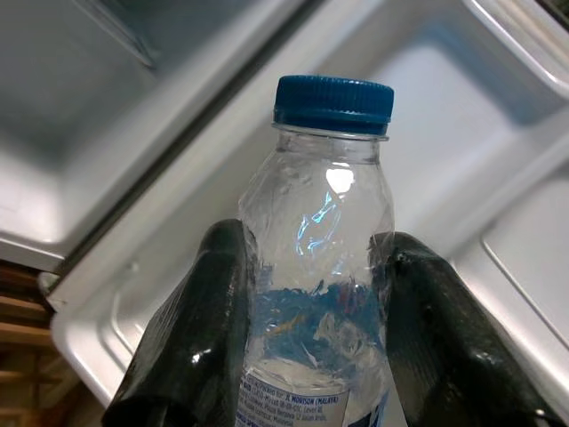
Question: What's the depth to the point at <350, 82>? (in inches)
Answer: Maybe 3.0 in.

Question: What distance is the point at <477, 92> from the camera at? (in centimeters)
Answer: 24.4 cm, roughly.

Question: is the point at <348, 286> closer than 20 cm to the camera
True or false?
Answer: true

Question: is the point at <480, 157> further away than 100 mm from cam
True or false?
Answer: true

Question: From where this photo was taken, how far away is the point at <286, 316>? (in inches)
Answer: Depth: 3.5 in.

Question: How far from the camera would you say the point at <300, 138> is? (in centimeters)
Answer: Around 8.5 cm.

